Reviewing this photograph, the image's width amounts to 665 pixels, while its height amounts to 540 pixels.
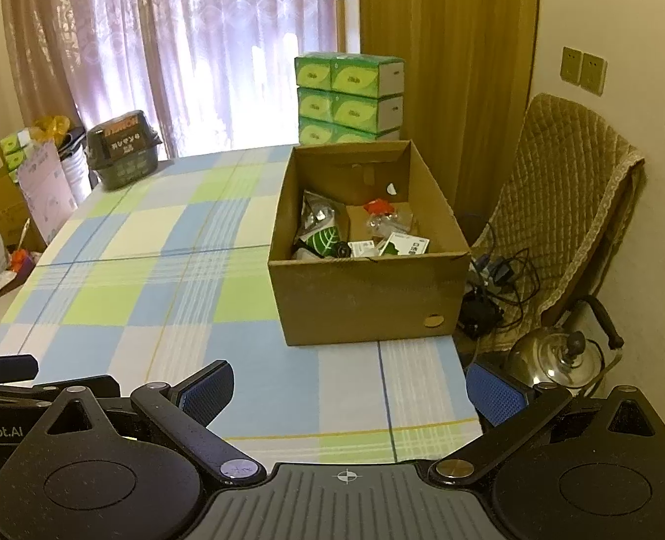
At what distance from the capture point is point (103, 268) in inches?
23.41

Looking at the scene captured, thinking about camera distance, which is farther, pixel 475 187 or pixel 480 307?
pixel 475 187

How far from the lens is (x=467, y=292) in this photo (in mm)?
892

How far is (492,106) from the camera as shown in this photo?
90.7cm

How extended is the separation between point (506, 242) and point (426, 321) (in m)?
0.697

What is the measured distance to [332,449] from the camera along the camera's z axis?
33.9cm

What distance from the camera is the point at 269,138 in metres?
1.784

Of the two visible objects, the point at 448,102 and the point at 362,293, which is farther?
the point at 448,102

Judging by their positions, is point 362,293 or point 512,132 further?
point 512,132

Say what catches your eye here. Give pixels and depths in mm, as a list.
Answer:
- leaf-patterned packet (323, 239): 544 mm
- padded chair (559, 209): 728 mm
- steel kettle (556, 354): 574 mm
- open cardboard box (367, 298): 392 mm
- dark green tub (123, 150): 788 mm
- checked tablecloth (150, 269): 583 mm

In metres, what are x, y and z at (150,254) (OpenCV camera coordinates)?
(-0.333, -0.030, 0.618)

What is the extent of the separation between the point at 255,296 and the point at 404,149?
356 mm

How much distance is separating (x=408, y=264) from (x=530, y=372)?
40.7cm

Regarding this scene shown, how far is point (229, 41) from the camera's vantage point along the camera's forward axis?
1433 millimetres

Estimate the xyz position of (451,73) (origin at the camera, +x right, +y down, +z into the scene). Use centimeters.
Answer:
(31.0, -52.4, 84.3)

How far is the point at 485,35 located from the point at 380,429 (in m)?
0.957

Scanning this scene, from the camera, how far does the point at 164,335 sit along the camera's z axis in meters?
0.468

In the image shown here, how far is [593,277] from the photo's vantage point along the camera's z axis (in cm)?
69.0
